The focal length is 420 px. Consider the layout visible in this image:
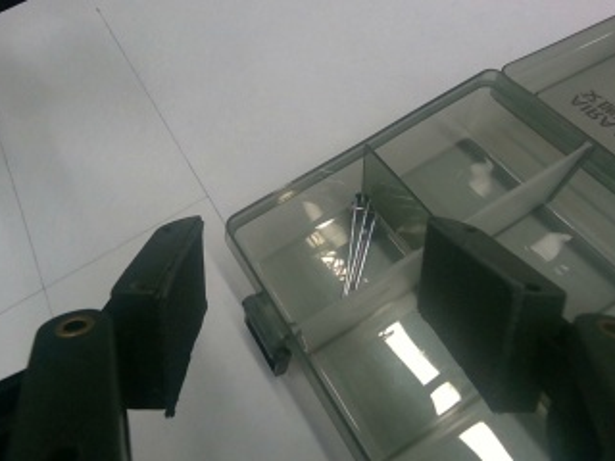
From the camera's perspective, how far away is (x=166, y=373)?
0.070 meters

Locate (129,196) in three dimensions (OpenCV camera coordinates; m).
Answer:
(-0.095, -0.018, 0.216)

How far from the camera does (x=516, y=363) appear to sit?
7.4 centimetres

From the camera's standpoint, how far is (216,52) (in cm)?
26.1

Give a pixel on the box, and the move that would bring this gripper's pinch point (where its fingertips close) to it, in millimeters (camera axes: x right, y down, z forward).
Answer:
[291,204], offset (-6, -17, 54)

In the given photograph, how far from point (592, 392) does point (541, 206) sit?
0.151 metres

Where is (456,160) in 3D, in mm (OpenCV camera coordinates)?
(72, -34, 209)

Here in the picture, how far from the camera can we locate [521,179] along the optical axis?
0.658 ft

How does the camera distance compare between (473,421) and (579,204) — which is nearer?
(473,421)

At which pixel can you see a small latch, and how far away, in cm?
(266,337), 14.8 cm

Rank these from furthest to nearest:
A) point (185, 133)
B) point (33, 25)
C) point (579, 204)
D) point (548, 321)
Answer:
1. point (33, 25)
2. point (185, 133)
3. point (579, 204)
4. point (548, 321)

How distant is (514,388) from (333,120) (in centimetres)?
17.7

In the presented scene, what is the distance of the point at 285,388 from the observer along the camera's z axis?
0.167m

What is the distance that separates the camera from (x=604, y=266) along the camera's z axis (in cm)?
17.9

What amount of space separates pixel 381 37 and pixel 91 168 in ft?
0.612

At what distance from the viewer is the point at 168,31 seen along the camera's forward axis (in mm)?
275

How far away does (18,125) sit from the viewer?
0.247 metres

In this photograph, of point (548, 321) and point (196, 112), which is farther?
point (196, 112)
